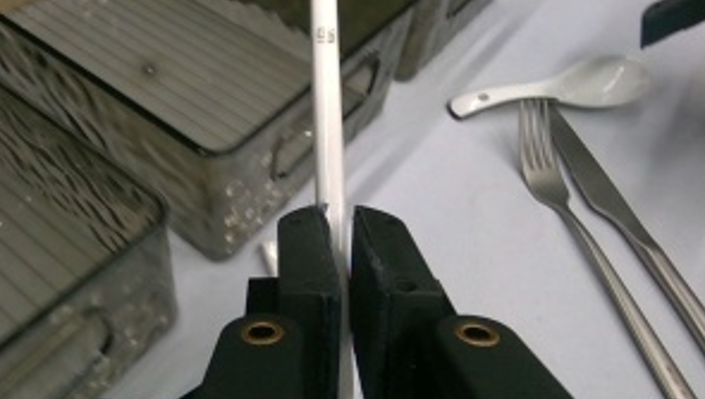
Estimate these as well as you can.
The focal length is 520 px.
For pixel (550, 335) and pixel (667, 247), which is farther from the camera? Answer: pixel (667, 247)
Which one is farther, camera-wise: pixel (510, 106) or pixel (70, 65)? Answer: pixel (510, 106)
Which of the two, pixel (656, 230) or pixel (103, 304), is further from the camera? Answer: pixel (656, 230)
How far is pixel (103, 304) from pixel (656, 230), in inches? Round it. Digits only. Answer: 11
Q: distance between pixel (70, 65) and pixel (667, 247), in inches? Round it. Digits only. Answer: 12
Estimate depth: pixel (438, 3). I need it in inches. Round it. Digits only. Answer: 12
